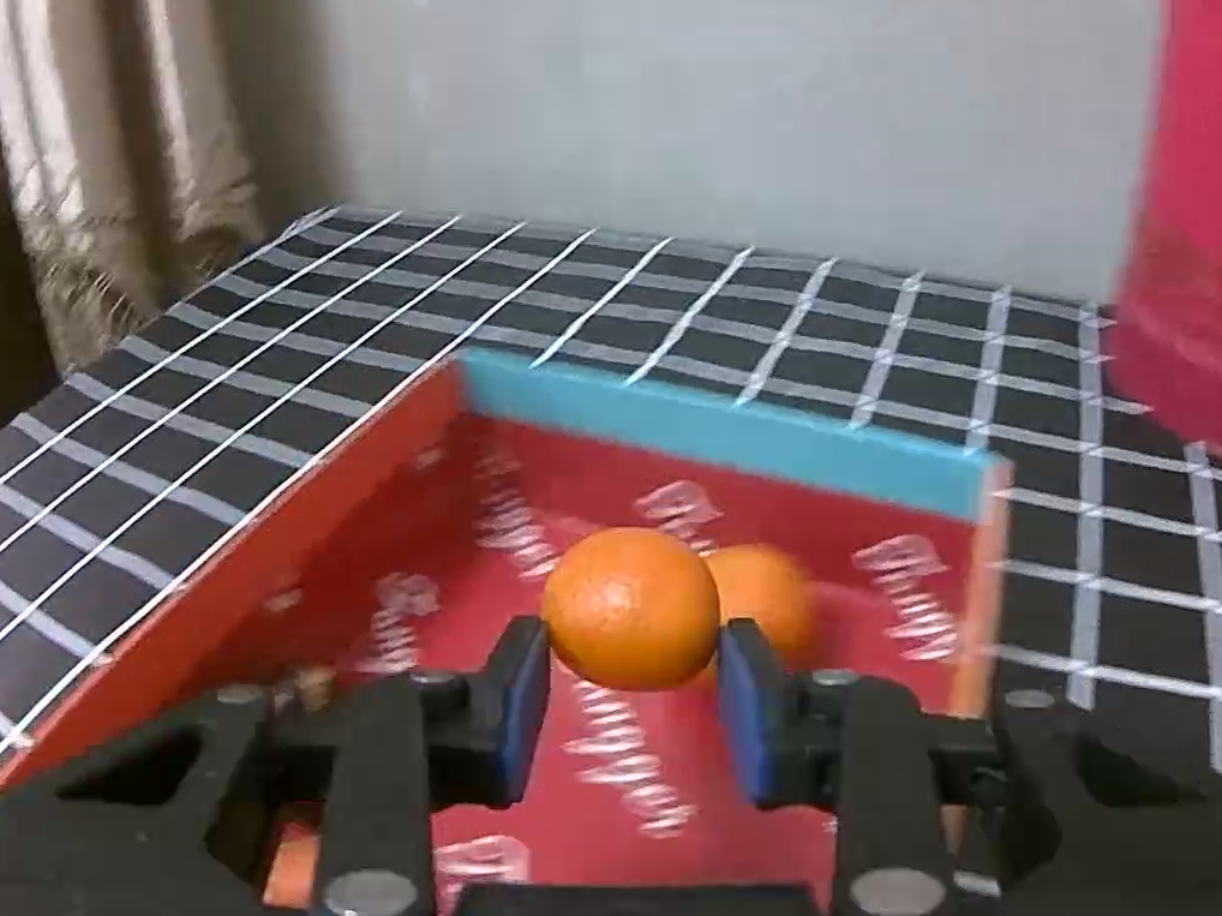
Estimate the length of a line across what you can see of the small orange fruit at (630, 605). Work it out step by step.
Real size ≈ 2.6 cm
Edge pixels: (630, 528), (630, 689)
Size in the image = 689 - 528 = 161 px
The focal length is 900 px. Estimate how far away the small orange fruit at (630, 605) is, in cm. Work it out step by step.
Depth = focal length · real size / size in the image = 900 · 2.6 / 161 = 14.5 cm
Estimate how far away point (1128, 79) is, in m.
0.382
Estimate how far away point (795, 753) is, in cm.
9.7
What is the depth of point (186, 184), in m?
0.541
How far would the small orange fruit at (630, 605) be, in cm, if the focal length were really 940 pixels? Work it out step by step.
Depth = focal length · real size / size in the image = 940 · 2.6 / 161 = 15.2 cm
